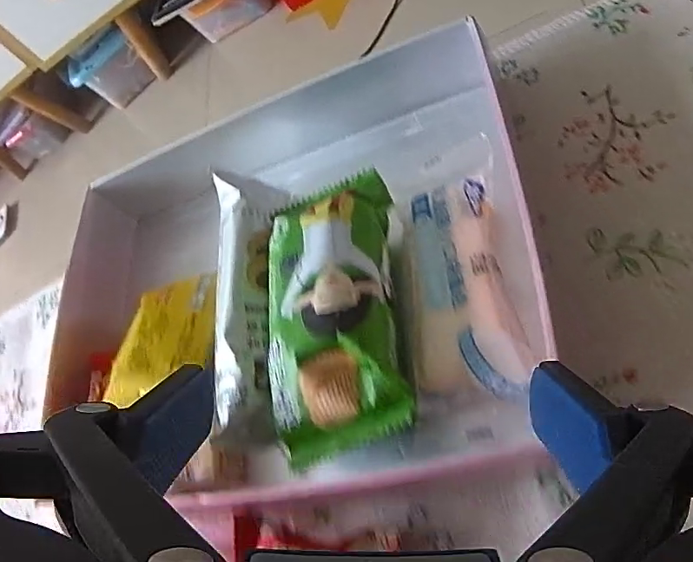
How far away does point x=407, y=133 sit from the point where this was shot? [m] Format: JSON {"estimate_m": 0.32}
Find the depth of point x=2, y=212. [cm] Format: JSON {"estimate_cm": 127}
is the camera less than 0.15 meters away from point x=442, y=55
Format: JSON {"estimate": false}
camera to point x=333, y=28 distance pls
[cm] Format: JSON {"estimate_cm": 95}
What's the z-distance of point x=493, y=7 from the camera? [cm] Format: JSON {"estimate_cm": 79}
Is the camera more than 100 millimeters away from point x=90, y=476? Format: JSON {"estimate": false}
